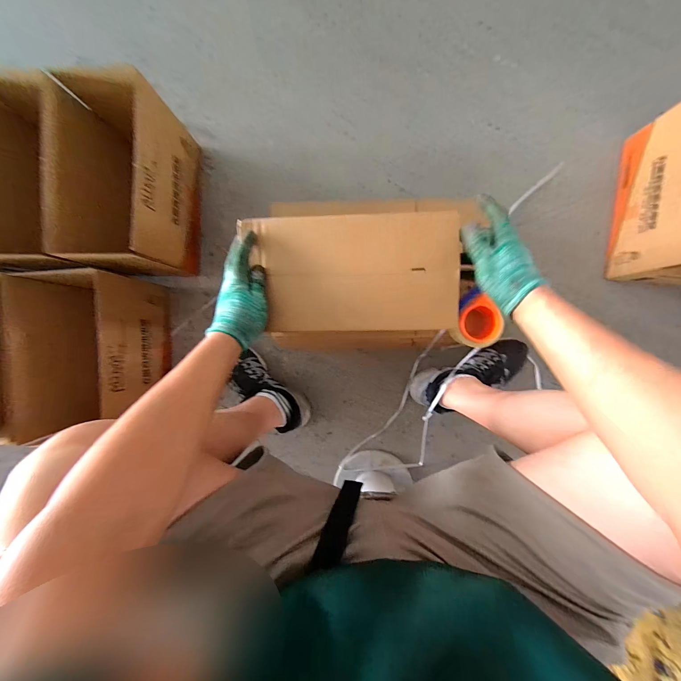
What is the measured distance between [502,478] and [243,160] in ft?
2.886

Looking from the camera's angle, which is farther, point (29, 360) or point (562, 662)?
point (29, 360)

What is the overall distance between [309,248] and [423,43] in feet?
2.270

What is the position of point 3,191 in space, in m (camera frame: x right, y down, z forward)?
(-0.766, -0.339, 0.652)

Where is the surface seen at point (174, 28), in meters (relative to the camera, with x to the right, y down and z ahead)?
(-0.443, -0.835, 0.767)

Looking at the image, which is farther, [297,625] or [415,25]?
[415,25]

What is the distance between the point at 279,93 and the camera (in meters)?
0.746

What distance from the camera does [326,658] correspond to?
211 millimetres

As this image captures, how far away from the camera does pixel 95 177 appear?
2.060 ft

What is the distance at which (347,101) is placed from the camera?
73.1cm

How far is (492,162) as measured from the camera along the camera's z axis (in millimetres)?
721

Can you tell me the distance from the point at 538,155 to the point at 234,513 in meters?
0.959

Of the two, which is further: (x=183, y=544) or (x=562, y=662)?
(x=183, y=544)

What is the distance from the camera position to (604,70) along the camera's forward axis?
659 mm

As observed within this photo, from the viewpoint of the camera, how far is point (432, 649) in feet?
0.703

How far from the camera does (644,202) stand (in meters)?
0.615

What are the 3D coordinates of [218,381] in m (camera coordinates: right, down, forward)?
(-0.148, 0.049, 0.347)

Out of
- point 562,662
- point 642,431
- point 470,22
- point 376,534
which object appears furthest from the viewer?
point 470,22

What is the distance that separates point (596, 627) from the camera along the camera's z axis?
288 millimetres

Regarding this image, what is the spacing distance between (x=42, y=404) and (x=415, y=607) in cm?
79.5

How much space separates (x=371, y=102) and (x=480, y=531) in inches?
36.21

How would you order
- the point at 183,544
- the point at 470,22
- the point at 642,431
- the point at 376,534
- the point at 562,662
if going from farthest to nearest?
the point at 470,22, the point at 376,534, the point at 183,544, the point at 642,431, the point at 562,662

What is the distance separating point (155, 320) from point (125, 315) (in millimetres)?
96
